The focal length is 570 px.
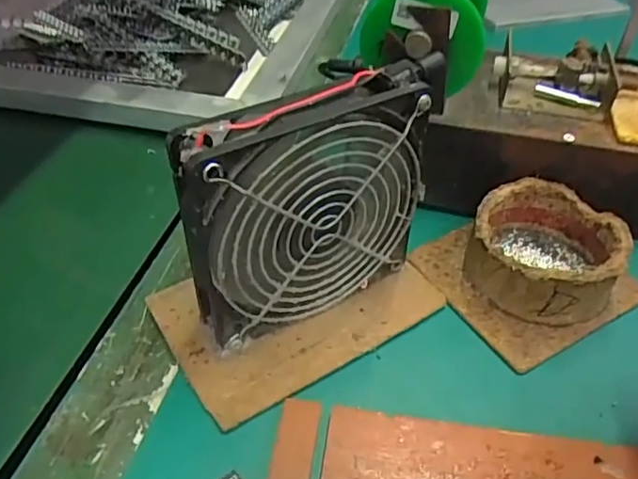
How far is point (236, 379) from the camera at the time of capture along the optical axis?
0.284 m

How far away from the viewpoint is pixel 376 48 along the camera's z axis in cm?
33.3

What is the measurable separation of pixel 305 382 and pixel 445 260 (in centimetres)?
12.2

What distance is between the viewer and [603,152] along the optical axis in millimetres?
331

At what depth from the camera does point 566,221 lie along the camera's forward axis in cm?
35.5

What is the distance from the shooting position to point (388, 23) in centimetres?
32.4

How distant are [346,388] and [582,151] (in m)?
0.197

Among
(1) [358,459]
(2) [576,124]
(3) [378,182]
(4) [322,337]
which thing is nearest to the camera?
(1) [358,459]

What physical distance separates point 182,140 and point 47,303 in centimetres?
17.6

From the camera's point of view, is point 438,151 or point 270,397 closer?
point 270,397

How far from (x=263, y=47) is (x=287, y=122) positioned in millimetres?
350

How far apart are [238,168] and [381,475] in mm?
144

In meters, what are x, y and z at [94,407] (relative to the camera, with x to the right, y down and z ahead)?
(-0.108, 0.081, 0.277)

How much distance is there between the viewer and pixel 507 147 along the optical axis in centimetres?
34.3

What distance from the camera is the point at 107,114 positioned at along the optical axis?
0.455 meters

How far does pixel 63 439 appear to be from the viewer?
0.869ft

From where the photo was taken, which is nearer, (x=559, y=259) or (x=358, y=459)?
(x=358, y=459)

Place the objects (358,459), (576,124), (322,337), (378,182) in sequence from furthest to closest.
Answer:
(576,124)
(322,337)
(378,182)
(358,459)

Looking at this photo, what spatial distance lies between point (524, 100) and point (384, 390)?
205mm

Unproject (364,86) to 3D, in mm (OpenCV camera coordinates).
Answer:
(21, -70, 263)

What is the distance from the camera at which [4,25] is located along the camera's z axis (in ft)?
1.918

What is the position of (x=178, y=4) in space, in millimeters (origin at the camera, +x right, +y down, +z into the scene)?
(-140, -235, 580)
